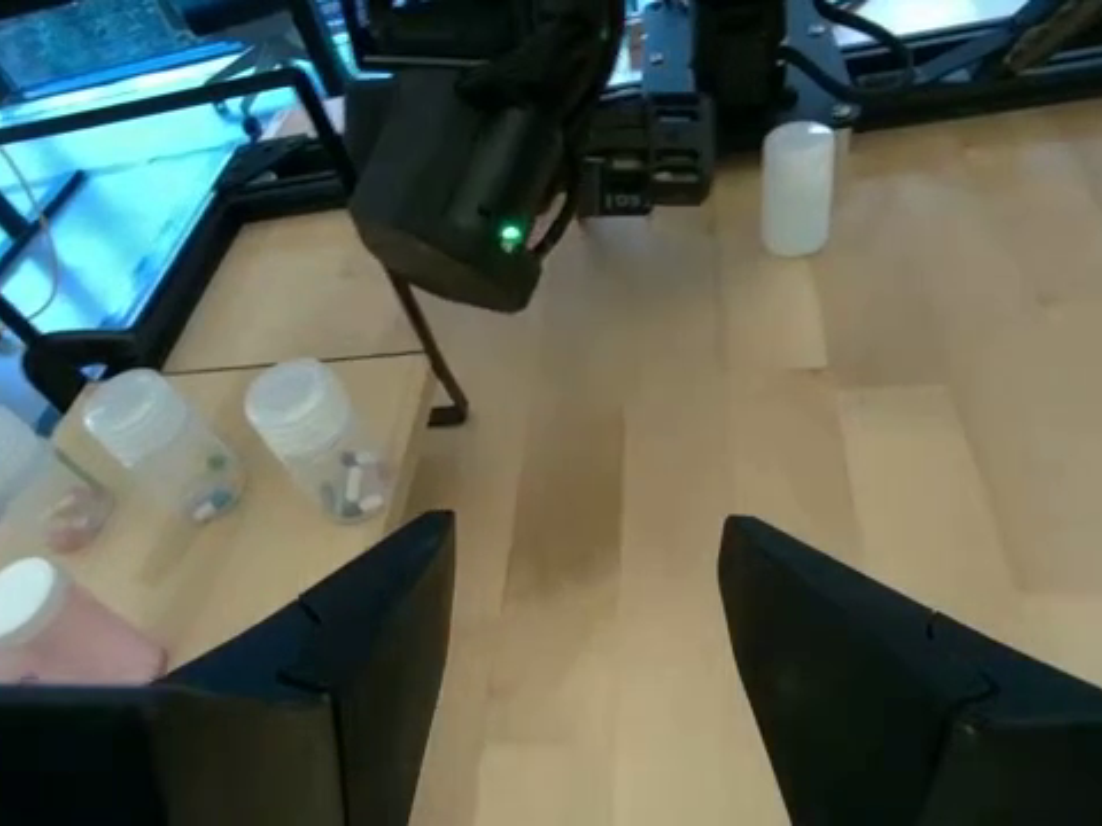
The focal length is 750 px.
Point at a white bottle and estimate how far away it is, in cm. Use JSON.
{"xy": [800, 147], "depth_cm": 34.8}
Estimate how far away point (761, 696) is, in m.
0.091
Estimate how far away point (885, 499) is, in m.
0.291
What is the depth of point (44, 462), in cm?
29.4
